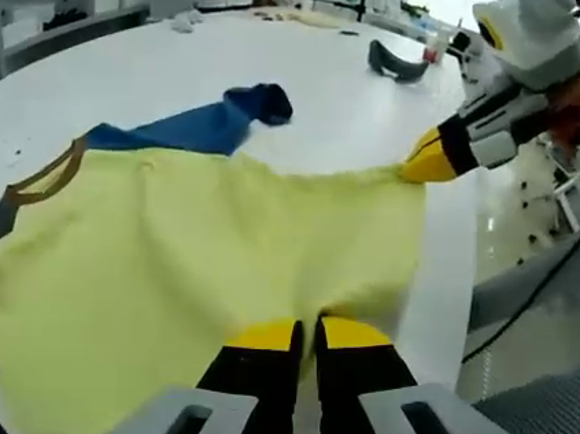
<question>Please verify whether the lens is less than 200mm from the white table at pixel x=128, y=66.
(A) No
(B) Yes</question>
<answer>A</answer>
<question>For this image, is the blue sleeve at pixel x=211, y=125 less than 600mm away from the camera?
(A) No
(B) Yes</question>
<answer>B</answer>
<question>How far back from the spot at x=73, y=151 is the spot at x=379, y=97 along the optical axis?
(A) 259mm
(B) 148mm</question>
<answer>A</answer>
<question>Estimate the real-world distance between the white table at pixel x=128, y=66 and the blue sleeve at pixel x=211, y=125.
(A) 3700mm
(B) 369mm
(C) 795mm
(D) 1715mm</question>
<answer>B</answer>
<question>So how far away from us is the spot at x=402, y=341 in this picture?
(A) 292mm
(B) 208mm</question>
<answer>B</answer>
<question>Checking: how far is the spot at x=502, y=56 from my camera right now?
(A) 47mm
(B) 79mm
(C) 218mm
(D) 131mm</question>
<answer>D</answer>
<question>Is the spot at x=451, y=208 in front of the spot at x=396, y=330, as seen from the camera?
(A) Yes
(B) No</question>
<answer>B</answer>
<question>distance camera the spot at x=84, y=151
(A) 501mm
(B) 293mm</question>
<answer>B</answer>
